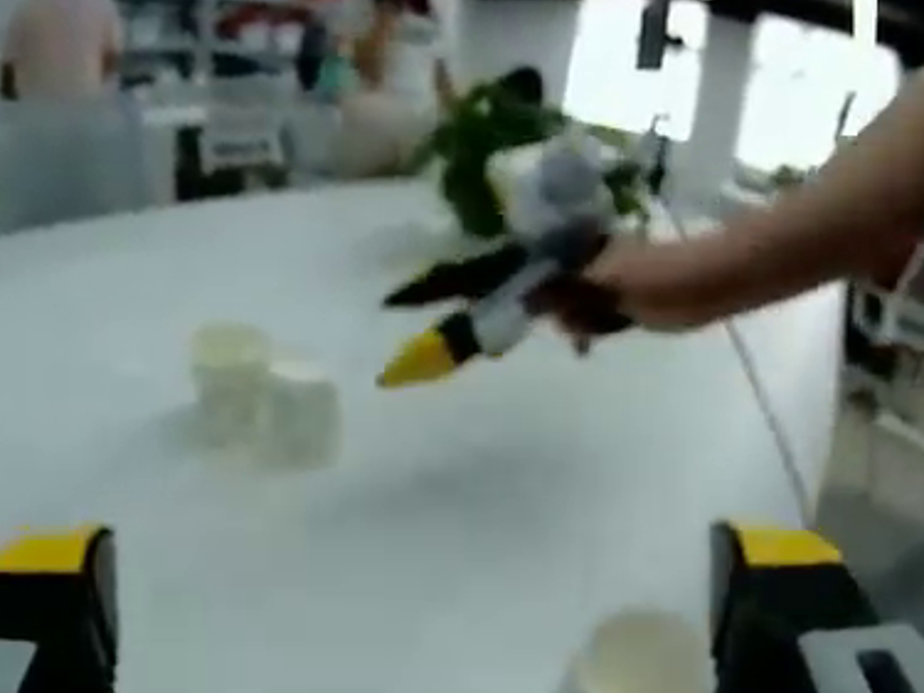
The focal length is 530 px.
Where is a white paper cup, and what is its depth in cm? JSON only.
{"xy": [227, 353], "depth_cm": 41.2}
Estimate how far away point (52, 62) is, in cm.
170.0
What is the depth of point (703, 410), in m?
0.54
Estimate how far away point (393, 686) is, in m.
0.25
